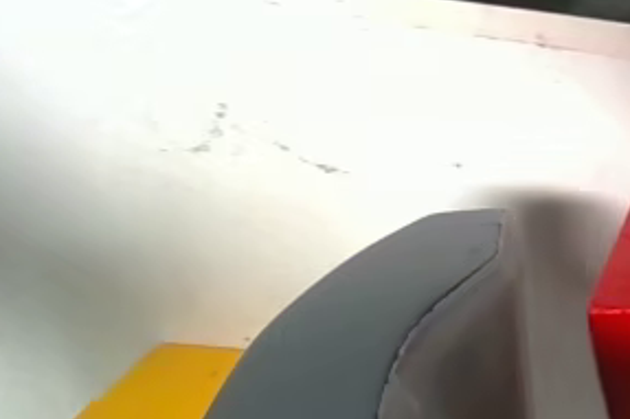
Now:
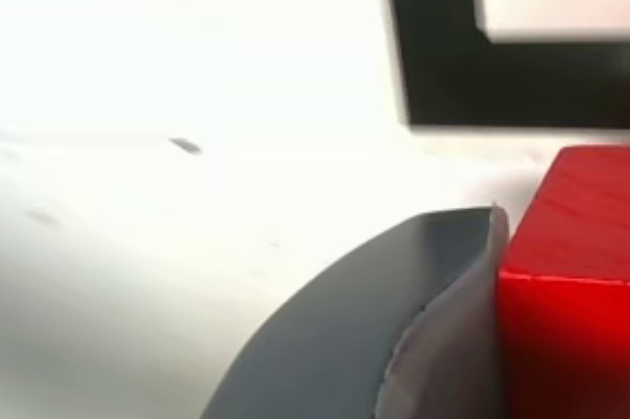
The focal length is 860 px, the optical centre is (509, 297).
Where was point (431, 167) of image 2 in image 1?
[419, 46]
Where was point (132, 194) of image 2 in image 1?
[61, 36]
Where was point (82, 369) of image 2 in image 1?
out of view
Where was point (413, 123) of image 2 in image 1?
out of view
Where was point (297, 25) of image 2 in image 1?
out of view
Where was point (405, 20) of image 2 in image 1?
out of view
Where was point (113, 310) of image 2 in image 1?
[32, 174]
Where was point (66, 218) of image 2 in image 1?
out of view
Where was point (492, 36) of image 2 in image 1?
out of view
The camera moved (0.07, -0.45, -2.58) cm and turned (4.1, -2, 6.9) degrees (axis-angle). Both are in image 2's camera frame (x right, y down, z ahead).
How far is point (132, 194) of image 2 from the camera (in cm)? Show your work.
Match in image 1: (61, 36)
Lens distortion: small
Without the rotation = (61, 36) rotated by (-4.1, 2, -6.9) degrees = (82, 157)
Disparity in x = 82 - 132 = -50 px
Pixels from centre = 82 - 509 = -427 px
Depth = (focal length * move right - pixels from centre * move ahead) / disparity = (860 * 0.07 - (-427) * (-2.58)) / (-50) = (60.2 - 1101.66) / (-50) = -1041.46 / (-50) = 20.8 cm
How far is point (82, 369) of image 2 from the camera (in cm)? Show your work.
Match in image 1: out of view, so can't triangulate
Estimated depth ≈ 23.7 cm
